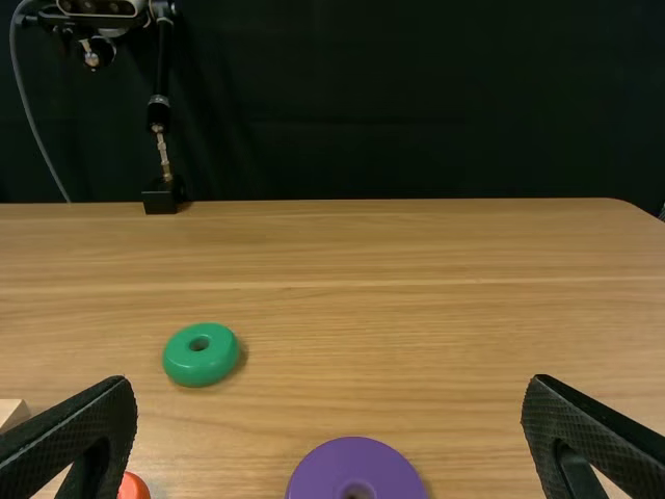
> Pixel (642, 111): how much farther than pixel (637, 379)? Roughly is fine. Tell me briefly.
35 centimetres farther.
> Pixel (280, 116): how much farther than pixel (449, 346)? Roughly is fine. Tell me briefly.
33 centimetres farther.
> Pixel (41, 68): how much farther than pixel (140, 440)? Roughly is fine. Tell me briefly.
36 centimetres farther.
